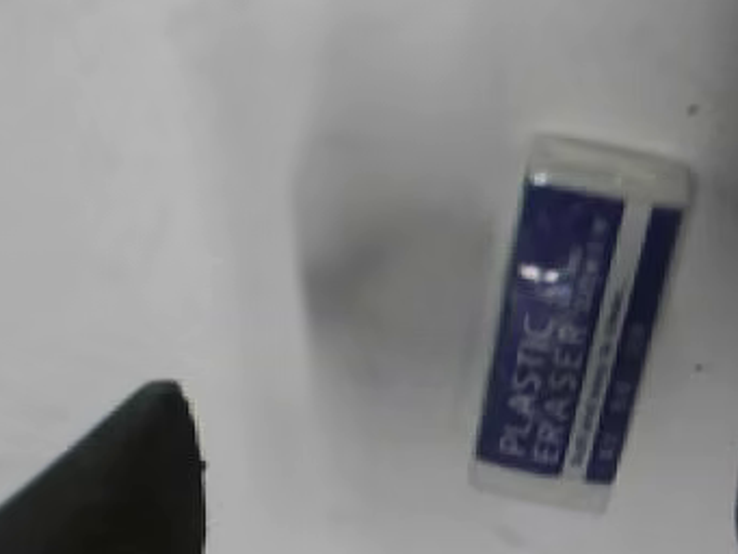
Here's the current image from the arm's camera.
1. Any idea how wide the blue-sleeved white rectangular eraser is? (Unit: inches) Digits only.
0.8
